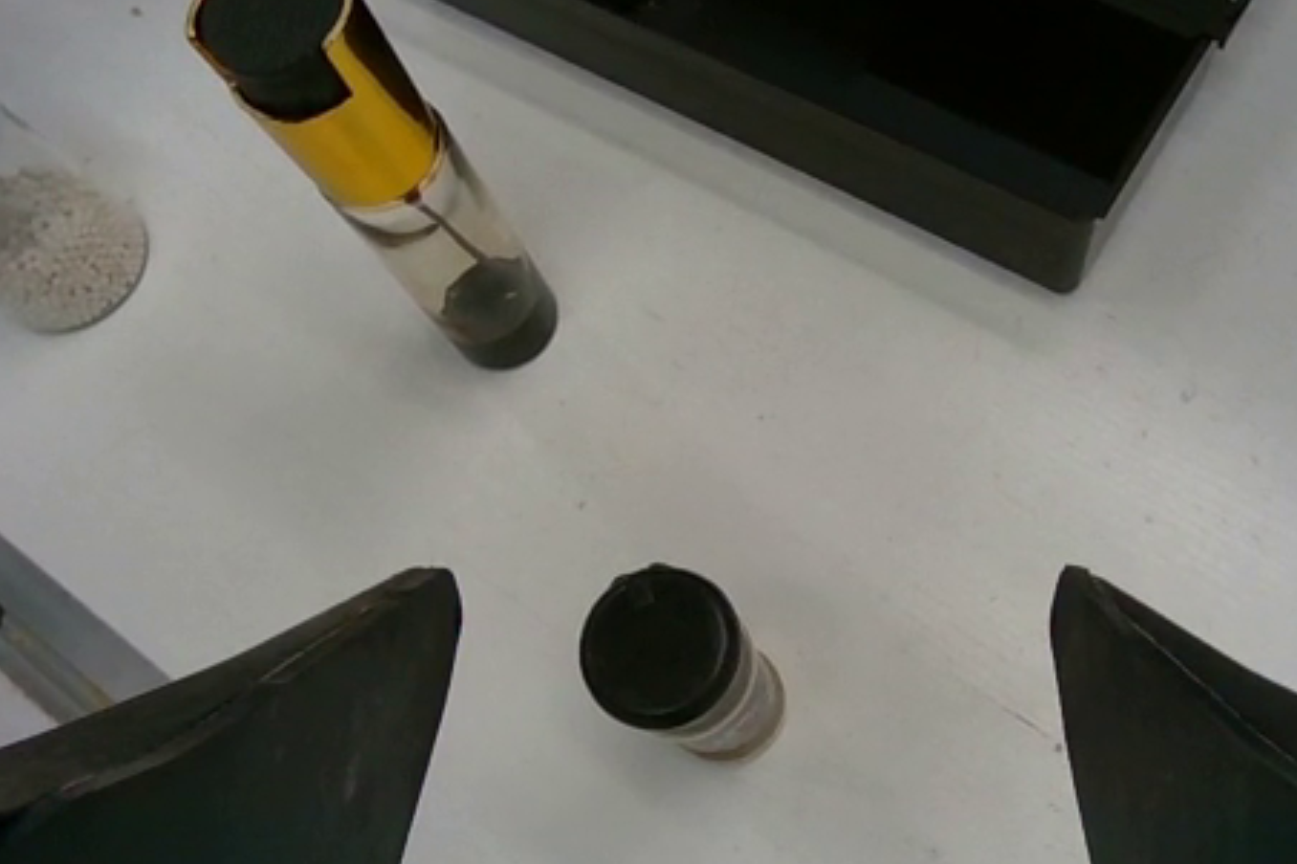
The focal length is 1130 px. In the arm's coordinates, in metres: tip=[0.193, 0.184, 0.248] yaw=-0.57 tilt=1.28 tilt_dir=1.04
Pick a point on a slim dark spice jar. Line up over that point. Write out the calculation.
Slim dark spice jar: at (675, 664)
Where the gripper would land: (864, 791)
Offset right in the image ≈ -0.039 m
Offset up in the image ≈ 0.019 m
Image right, in the arm's axes = (cos(yaw), sin(yaw)) = (cos(-0.57), sin(-0.57)) = (0.842, -0.540)
Image up, in the arm's axes = (-sin(yaw), cos(yaw)) = (0.540, 0.842)
Move = offset right * image right + offset up * image up = -0.039 * (0.842, -0.540) + 0.019 * (0.540, 0.842) = (-0.023, 0.037) m
Goal = tip + move = (0.193, 0.184) + (-0.023, 0.037) = (0.170, 0.221) m
Distance to move = sqrt((-0.023)^2 + 0.037^2) = 0.044 m
Already lined up (within 0.02 m)? 0.044 >= 0.02, so no
